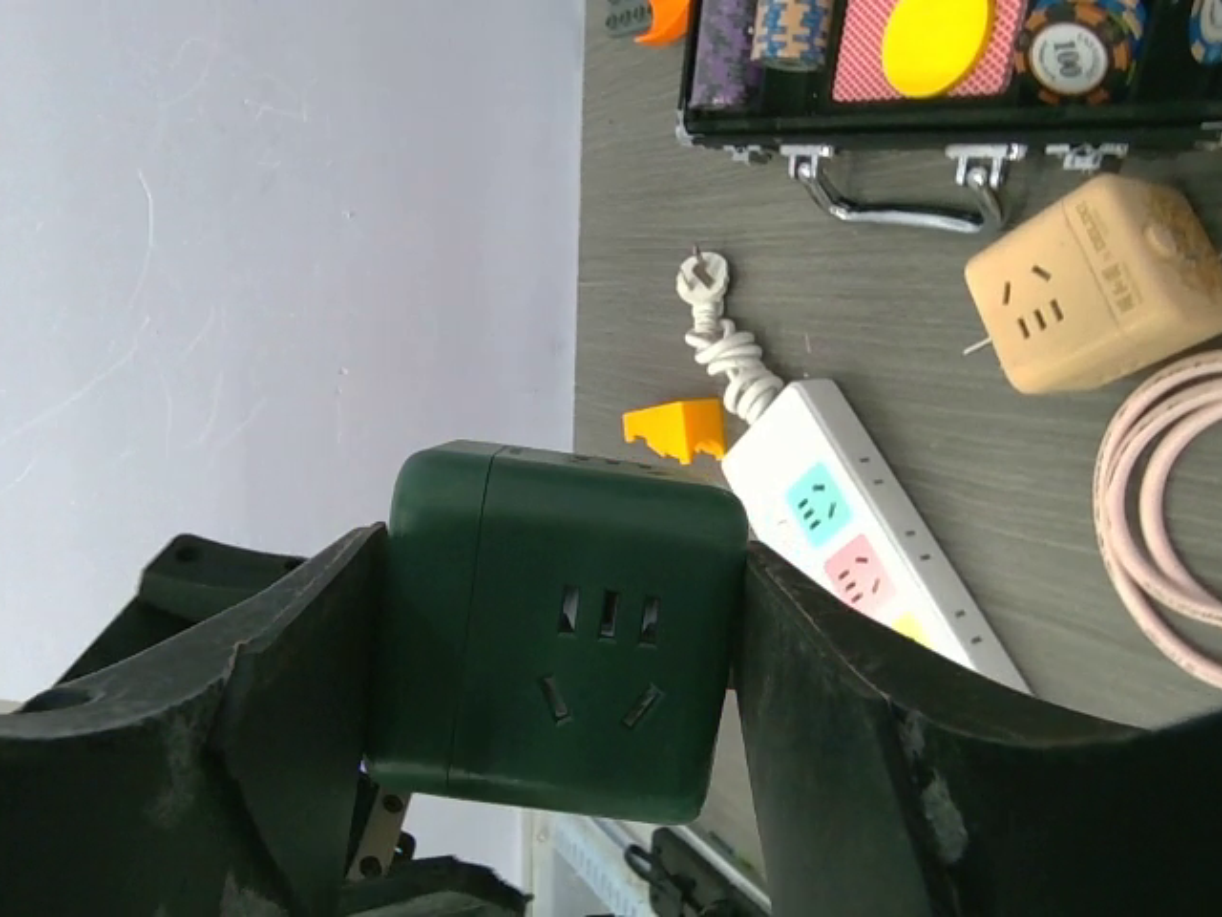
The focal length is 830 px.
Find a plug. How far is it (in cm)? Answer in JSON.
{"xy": [1102, 291], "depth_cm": 26.6}
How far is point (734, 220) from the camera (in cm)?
49.1
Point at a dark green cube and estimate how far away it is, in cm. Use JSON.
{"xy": [568, 554], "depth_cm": 12.8}
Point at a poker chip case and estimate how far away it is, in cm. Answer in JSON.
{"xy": [1186, 100], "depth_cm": 26.3}
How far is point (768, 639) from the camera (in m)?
0.119
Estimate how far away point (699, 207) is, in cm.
51.7
